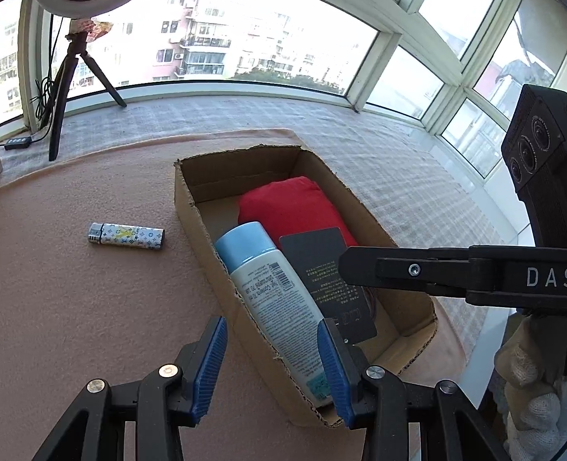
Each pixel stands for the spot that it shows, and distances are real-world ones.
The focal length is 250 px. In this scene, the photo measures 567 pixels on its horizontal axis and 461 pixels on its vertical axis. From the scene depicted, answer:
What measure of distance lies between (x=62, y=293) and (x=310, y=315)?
0.814 feet

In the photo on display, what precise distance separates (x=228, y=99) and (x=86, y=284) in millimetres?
563

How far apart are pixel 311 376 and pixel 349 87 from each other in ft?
3.40

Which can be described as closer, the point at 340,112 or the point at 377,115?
the point at 340,112

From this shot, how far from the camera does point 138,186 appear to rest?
31.0cm

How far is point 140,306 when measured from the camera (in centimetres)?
21.5

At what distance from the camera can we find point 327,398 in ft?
0.55

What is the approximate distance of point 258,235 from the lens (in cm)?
23.5

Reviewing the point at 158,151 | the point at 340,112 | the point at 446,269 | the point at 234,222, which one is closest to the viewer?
the point at 446,269

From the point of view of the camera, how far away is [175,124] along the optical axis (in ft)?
1.46

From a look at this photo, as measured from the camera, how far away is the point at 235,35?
533mm

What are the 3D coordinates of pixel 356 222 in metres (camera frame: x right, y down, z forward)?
(0.095, -0.011, 0.325)

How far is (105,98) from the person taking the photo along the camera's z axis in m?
0.42

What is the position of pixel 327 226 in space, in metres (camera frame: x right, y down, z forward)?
(0.051, -0.005, 0.296)

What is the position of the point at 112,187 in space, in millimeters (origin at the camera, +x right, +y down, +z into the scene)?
(-233, -65, 294)

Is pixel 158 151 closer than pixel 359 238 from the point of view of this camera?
No

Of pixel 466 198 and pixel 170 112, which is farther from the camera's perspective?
pixel 466 198

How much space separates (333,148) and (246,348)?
51.2 centimetres

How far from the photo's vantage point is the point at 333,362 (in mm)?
85

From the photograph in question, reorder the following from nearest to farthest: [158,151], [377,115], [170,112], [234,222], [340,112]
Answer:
[234,222] < [158,151] < [170,112] < [340,112] < [377,115]

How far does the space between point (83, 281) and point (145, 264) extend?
0.07 m

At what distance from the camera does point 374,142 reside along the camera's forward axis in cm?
75.2

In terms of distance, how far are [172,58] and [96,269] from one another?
0.55m
